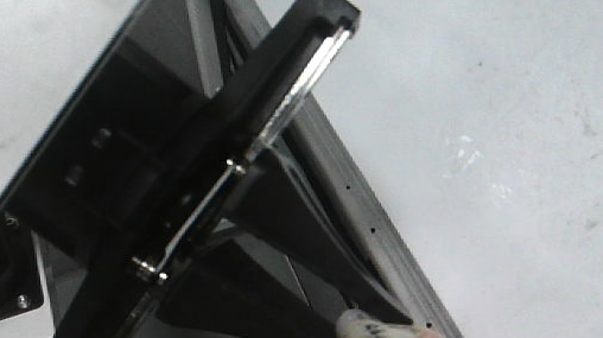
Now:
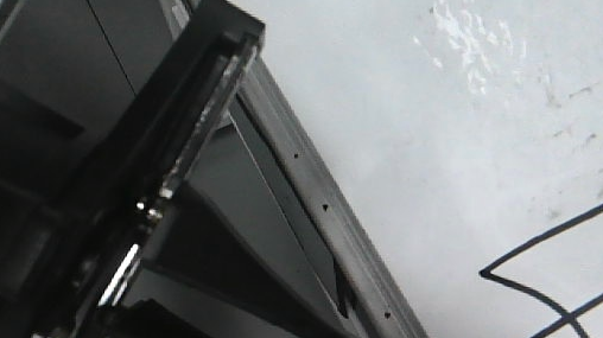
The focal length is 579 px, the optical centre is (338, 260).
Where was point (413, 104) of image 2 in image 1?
[461, 139]
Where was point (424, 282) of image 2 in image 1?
[465, 293]
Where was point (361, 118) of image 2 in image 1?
[412, 152]
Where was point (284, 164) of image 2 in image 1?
[336, 193]
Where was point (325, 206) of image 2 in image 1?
[373, 229]
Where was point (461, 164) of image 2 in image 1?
[504, 186]
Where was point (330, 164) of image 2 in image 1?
[380, 193]
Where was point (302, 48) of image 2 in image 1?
[361, 99]
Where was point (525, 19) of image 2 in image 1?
[564, 67]
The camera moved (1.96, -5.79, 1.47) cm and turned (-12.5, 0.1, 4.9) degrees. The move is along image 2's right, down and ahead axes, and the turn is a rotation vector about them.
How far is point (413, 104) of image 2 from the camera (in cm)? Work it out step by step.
Same point in image 1: (461, 139)
Lens distortion: small
Corrected for the turn = (461, 139) rotated by (12.5, -0.1, -4.9) degrees = (452, -12)
Shift in y = -12 - 104 = -116 px
Pixels from centre = -12 - 260 = -272 px
Depth = (focal length * move down - pixels from centre * move ahead) / shift = (579 * (-5.79) - (-272) * 1.47) / (-116) = (-3352.41 - (-399.84)) / (-116) = -2952.57 / (-116) = 25.5 cm
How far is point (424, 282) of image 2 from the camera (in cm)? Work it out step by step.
Same point in image 1: (465, 293)
Lens distortion: small
Corrected for the turn = (465, 293) rotated by (12.5, -0.1, -4.9) degrees = (463, 155)
Shift in y = 155 - 282 = -127 px
Pixels from centre = 155 - 260 = -105 px
Depth = (focal length * move down - pixels from centre * move ahead) / shift = (579 * (-5.79) - (-105) * 1.47) / (-127) = (-3352.41 - (-154.35)) / (-127) = -3198.06 / (-127) = 25.2 cm
